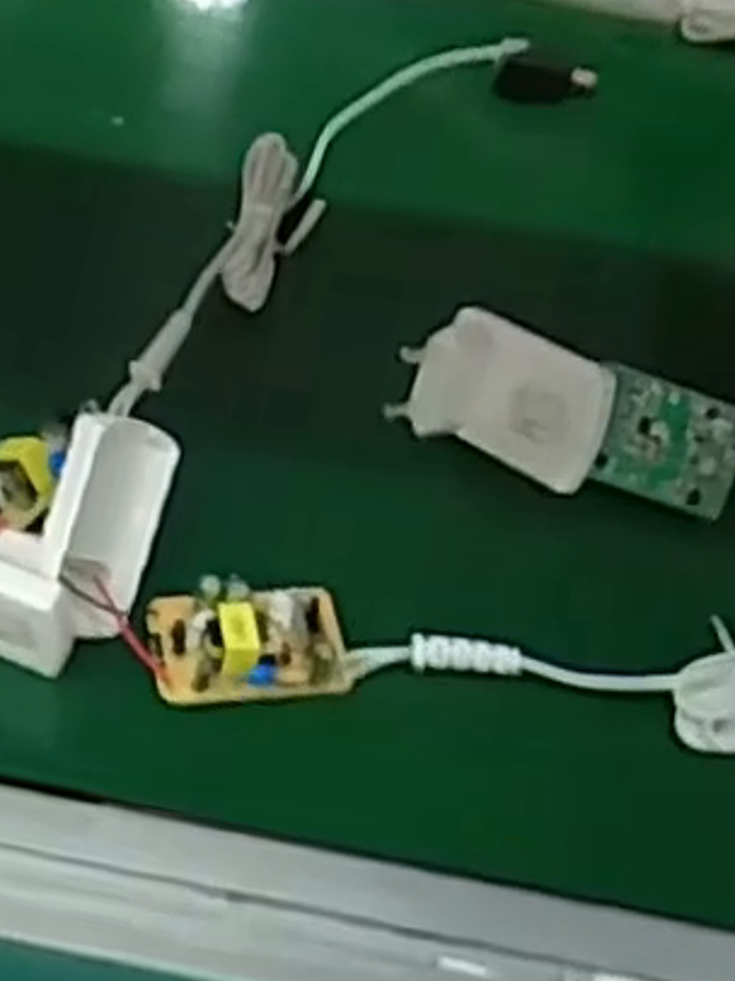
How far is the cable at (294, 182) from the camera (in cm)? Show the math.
Edges: (104, 408), (591, 71)
Actual size ≈ 21.4 cm
Apparent size = √((591 − 104)² + (408 − 71)²) = 592 px
Focal length ≈ 1490 px
Depth = focal length × actual size / apparent size = 1490 × 21.4 / 592 = 53.9 cm
